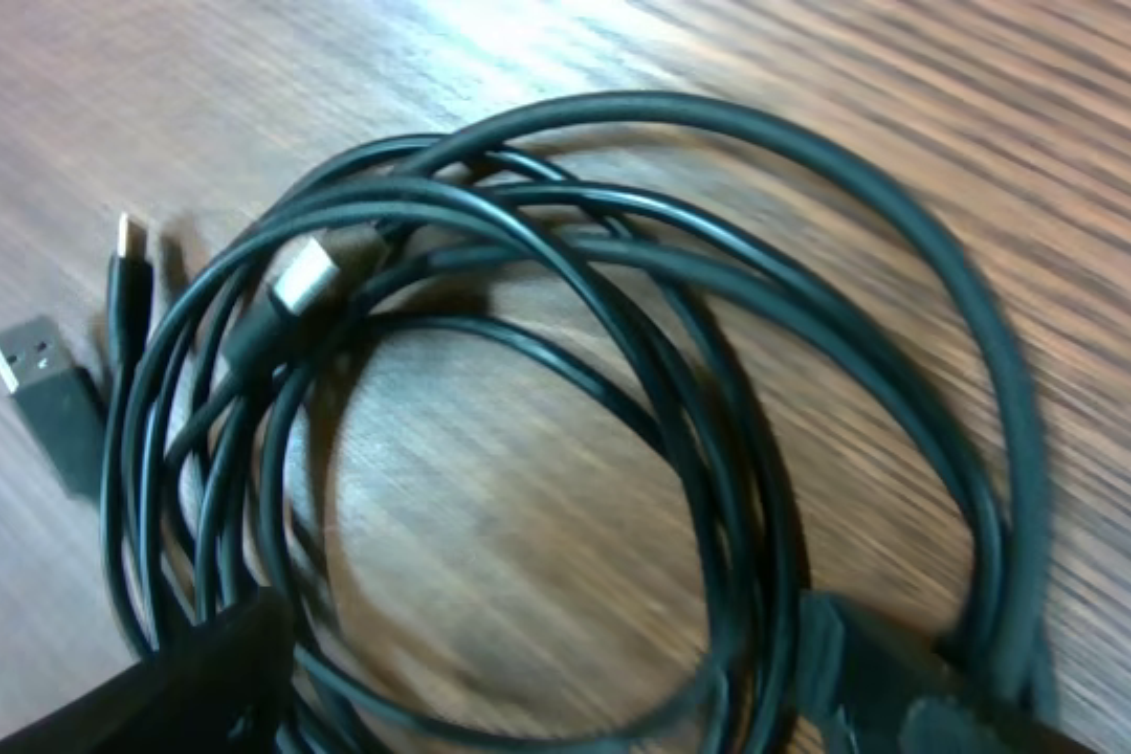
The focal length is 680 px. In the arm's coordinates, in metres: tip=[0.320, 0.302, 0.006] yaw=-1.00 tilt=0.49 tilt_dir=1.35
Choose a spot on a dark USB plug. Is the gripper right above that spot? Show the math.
Dark USB plug: pixel (51, 388)
Spot straight below the gripper: (591, 579)
Offset right in the picture ≈ -0.118 m
Offset up in the picture ≈ 0.027 m
Picture right, in the arm's axes = (cos(yaw), sin(yaw)) = (cos(-1.00), sin(-1.00)) = (0.540, -0.841)
Picture up, in the arm's axes = (-sin(yaw), cos(yaw)) = (0.841, 0.540)
Move = offset right × picture right + offset up × picture up = -0.118 × (0.540, -0.841) + 0.027 × (0.841, 0.540) = (-0.041, 0.114) m
Goal = tip + move = (0.320, 0.302) + (-0.041, 0.114) = (0.279, 0.416) m
Length of the move = √((-0.041)² + 0.114²) = 0.121 m
Lined up (within 0.02 m)? 0.121 ≥ 0.02, so no
